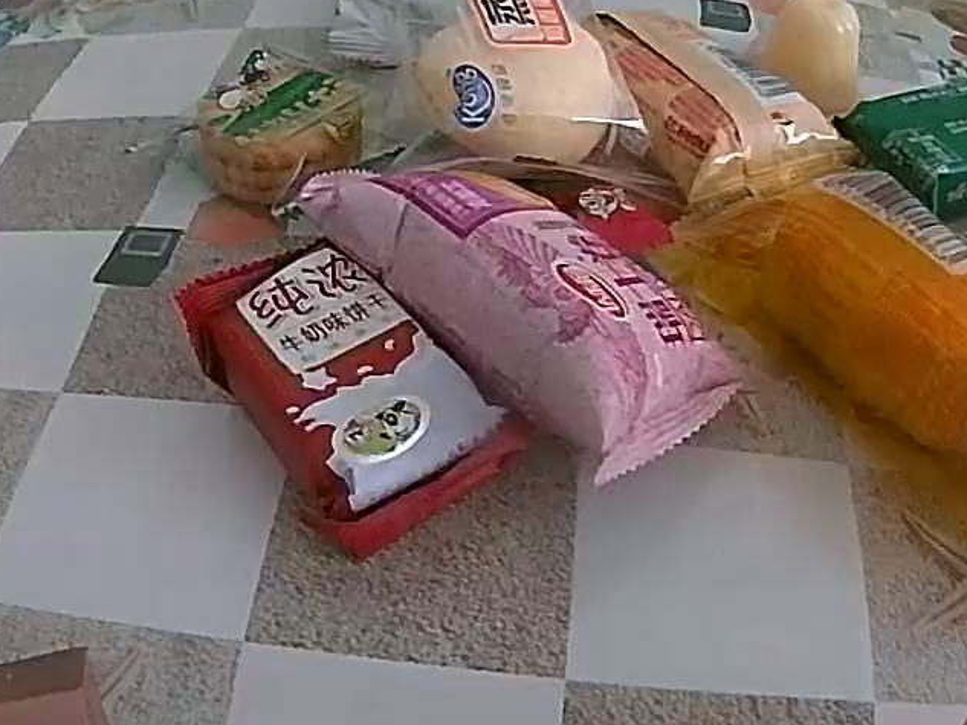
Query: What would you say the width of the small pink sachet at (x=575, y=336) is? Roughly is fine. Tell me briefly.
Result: The width across the small pink sachet at (x=575, y=336) works out to 4 cm.
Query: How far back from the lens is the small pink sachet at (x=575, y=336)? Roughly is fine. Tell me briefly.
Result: The range from the camera to the small pink sachet at (x=575, y=336) is 18 cm.
